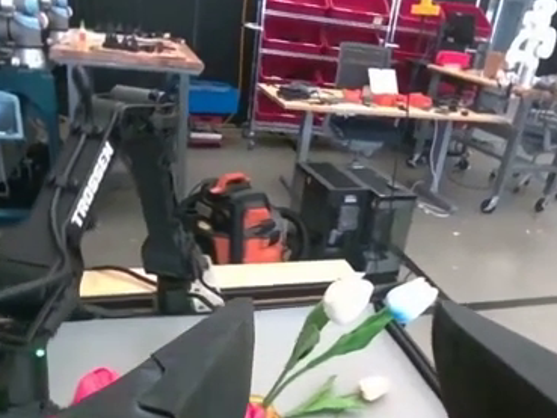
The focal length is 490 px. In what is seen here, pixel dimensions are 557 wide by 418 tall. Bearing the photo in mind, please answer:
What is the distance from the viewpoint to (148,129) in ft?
1.922

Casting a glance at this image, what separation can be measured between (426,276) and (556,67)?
3.897 m

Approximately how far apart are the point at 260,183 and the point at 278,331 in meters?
2.856

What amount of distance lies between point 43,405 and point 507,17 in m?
5.782

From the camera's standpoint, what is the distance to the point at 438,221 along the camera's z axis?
3536 millimetres

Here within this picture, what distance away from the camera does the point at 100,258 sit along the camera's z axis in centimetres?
250.6

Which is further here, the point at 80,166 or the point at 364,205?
the point at 364,205

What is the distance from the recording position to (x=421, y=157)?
4.151 metres

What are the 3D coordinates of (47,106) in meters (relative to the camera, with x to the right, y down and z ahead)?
(-1.168, -0.518, 2.539)

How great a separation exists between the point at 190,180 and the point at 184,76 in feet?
3.137

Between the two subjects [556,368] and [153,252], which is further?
[153,252]

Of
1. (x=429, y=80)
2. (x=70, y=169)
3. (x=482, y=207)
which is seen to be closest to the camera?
(x=70, y=169)

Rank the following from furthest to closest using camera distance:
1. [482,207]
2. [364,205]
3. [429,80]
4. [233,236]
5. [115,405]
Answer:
[429,80] → [482,207] → [364,205] → [233,236] → [115,405]

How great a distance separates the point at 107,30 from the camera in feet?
10.358

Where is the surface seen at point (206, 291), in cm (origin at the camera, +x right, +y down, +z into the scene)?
(-12.6, 14.6, 85.3)

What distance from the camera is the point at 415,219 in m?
3.520

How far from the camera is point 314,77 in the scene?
433.8 cm

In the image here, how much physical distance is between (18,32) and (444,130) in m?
2.854

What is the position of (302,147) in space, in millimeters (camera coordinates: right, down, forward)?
(174, -433, 3467)

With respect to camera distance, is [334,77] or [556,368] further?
[334,77]

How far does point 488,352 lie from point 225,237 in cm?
200.5

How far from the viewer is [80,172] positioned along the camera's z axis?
0.480 m

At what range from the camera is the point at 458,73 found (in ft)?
13.144
